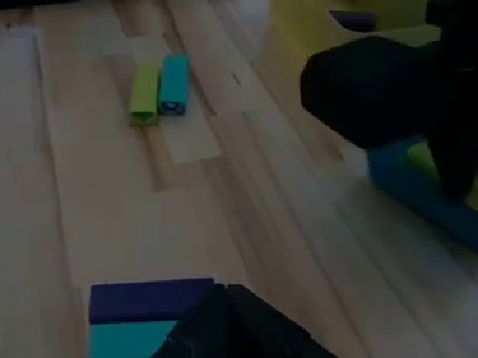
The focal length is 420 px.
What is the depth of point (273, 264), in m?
0.281
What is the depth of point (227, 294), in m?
0.098
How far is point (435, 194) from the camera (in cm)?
26.6
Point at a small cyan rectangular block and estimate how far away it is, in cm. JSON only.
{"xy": [177, 63], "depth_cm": 39.9}
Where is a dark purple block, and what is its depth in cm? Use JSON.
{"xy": [147, 301], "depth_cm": 24.9}
